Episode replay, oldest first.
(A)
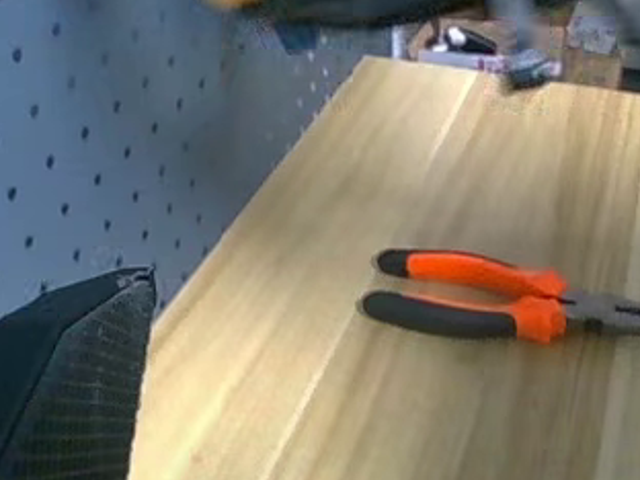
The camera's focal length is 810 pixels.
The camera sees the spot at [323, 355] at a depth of 0.397 meters.
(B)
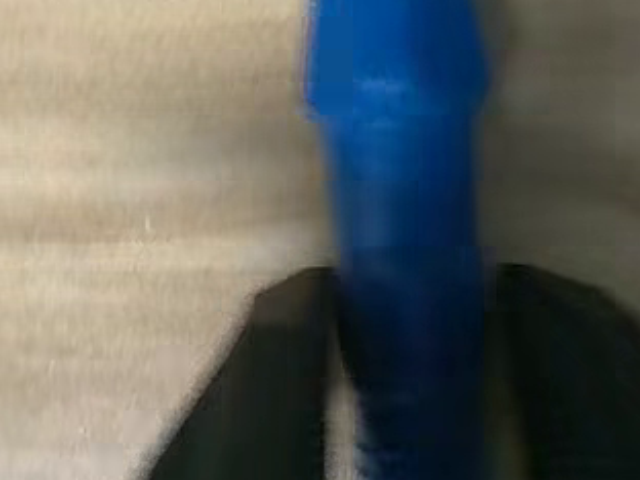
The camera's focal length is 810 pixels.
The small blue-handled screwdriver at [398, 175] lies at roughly 0.088 meters from the camera.
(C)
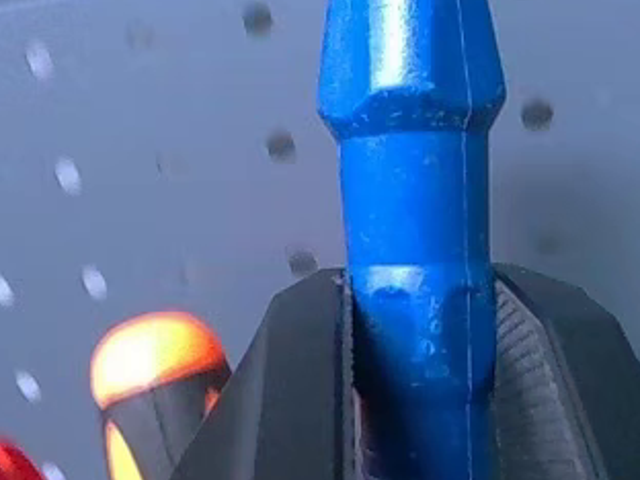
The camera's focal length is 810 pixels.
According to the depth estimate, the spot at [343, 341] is 0.079 meters from the camera.
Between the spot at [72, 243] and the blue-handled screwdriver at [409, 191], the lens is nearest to the blue-handled screwdriver at [409, 191].
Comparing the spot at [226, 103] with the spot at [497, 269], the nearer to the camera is the spot at [497, 269].
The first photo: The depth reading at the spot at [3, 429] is 0.066 meters.
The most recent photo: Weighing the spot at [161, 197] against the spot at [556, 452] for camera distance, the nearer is the spot at [556, 452].
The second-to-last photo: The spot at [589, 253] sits 0.100 meters from the camera.
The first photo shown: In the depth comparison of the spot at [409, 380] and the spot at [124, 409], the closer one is the spot at [124, 409].
